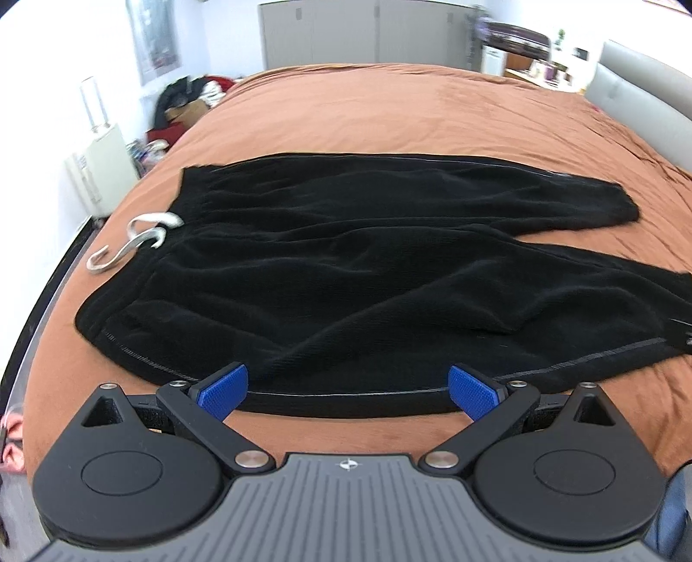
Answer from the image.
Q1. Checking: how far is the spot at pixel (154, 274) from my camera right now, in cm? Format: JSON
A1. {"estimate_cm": 33}

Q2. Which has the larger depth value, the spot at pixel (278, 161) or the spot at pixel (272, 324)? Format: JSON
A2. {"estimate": "spot at pixel (278, 161)"}

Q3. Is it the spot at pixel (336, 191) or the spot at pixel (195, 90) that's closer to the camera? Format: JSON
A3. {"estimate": "spot at pixel (336, 191)"}

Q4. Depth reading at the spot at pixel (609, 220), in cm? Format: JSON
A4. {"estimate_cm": 42}

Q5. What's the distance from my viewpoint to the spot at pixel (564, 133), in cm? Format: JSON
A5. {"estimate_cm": 78}

